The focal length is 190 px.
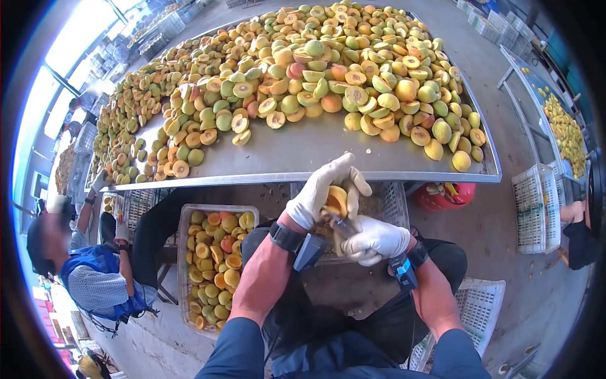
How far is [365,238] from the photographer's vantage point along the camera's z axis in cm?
29.2

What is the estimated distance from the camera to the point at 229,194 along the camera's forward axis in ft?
3.091

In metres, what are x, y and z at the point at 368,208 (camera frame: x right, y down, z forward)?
(0.251, 0.054, 0.801)

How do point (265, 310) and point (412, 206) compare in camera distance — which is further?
point (412, 206)

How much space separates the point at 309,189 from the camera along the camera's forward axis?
299 mm

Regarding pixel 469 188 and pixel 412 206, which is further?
pixel 412 206

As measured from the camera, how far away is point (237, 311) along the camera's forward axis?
0.891ft

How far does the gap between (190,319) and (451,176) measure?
102.1 cm

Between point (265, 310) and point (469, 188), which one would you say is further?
point (469, 188)

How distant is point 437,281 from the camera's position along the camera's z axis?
271mm

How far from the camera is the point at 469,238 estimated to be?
28.44 inches

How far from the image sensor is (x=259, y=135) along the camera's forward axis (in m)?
0.556

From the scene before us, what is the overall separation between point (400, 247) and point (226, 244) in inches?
21.46

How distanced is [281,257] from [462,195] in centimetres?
63.2

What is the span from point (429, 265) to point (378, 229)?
13.0 cm

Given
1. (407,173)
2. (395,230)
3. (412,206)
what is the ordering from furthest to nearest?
(412,206), (407,173), (395,230)

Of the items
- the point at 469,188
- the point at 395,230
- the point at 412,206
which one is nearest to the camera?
the point at 395,230

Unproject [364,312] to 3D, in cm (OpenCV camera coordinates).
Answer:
(24.2, 51.6, 71.7)

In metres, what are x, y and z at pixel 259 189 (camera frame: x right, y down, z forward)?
(-0.238, -0.030, 0.912)

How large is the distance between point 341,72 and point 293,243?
1.498 ft

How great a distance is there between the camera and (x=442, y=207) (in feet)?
2.088

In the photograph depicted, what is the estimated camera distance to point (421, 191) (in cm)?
69.3

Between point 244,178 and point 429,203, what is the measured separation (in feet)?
2.273
